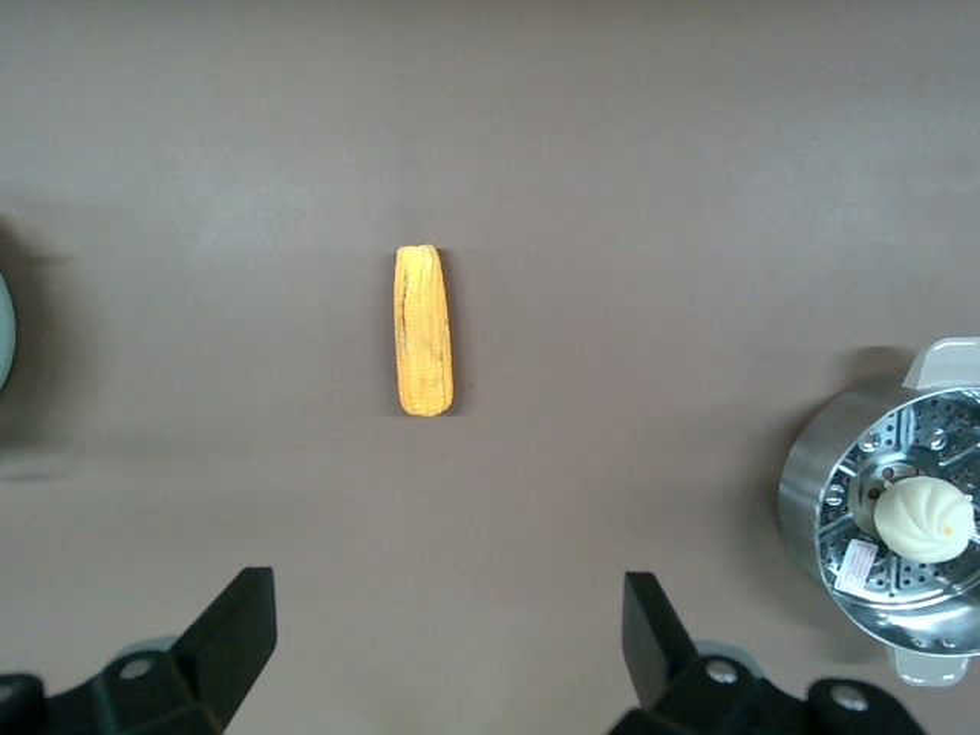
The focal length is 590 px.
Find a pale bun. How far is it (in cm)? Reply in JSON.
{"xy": [914, 516], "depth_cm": 53.0}
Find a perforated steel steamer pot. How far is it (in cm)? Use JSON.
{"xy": [812, 507], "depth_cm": 50.1}
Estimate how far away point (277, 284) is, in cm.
56.6
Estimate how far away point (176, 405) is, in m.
0.587
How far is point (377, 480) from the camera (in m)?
0.590
